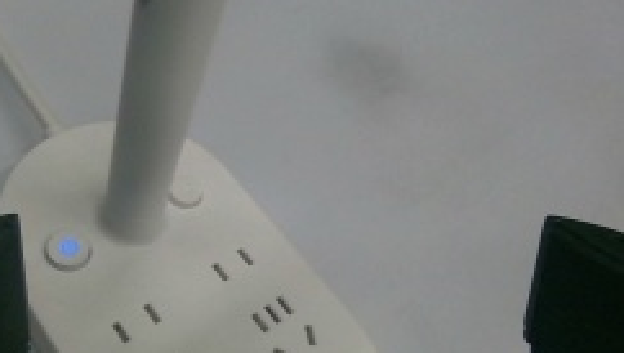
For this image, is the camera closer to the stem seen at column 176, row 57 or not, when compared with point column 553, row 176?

Yes.

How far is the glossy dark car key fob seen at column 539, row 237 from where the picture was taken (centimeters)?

Can't see any glossy dark car key fob.

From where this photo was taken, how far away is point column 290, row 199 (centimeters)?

28.4

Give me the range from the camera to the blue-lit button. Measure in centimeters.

18.8

